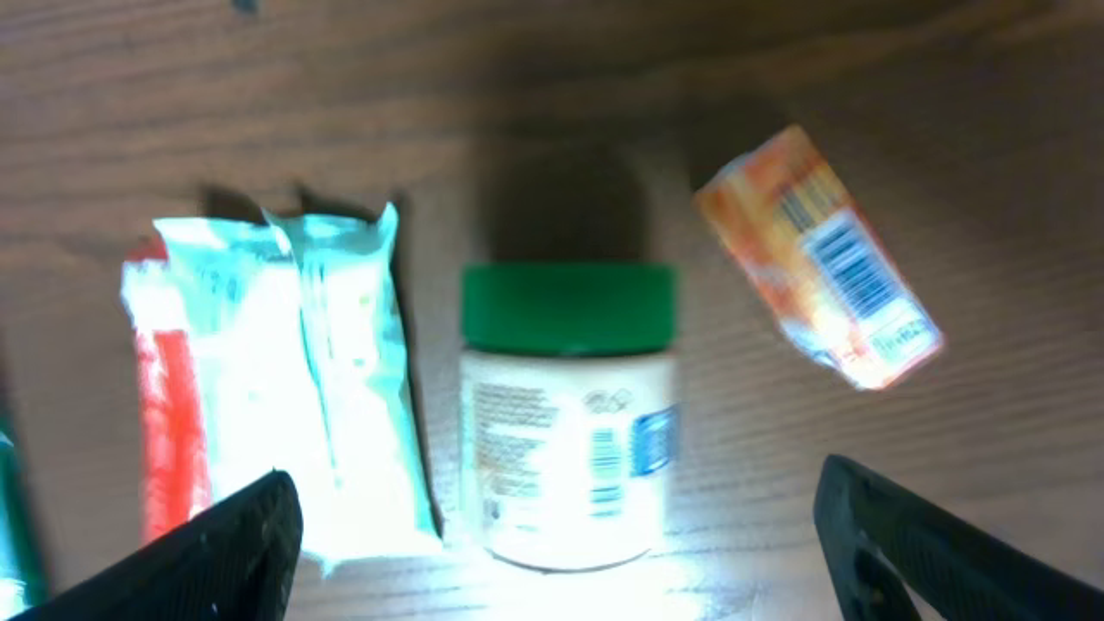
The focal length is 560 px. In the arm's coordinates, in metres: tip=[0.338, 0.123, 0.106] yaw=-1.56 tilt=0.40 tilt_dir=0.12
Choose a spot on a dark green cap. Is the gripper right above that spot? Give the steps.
Dark green cap: pixel (545, 309)
Going straight down, the gripper lands at: (555, 436)
Error right in the image ~ -0.003 m
Error up in the image ~ 0.032 m
Image right, in the arm's axes = (cos(yaw), sin(yaw)) = (cos(-1.56), sin(-1.56)) = (0.011, -1.000)
Image up, in the arm's axes = (-sin(yaw), cos(yaw)) = (1.000, 0.011)
Move = error right * image right + error up * image up = -0.003 * (0.011, -1.000) + 0.032 * (1.000, 0.011) = (0.032, 0.003) m
Target = tip + move = (0.338, 0.123) + (0.032, 0.003) = (0.370, 0.126) m
Length of the move = sqrt(0.032**2 + 0.003**2) = 0.032 m
Lined up (within 0.02 m)? 0.032 >= 0.02, so no
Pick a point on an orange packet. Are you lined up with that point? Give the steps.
Orange packet: pixel (777, 204)
Going straight down, the gripper lands at: (555, 436)
Error right in the image ~ 0.060 m
Error up in the image ~ 0.061 m
Image right, in the arm's axes = (cos(yaw), sin(yaw)) = (cos(-1.56), sin(-1.56)) = (0.011, -1.000)
Image up, in the arm's axes = (-sin(yaw), cos(yaw)) = (1.000, 0.011)
Move = error right * image right + error up * image up = 0.060 * (0.011, -1.000) + 0.061 * (1.000, 0.011) = (0.062, -0.059) m
Target = tip + move = (0.338, 0.123) + (0.062, -0.059) = (0.400, 0.064) m
Length of the move = sqrt(0.062**2 + (-0.059)**2) = 0.086 m
Lined up (within 0.02 m)? 0.086 >= 0.02, so no
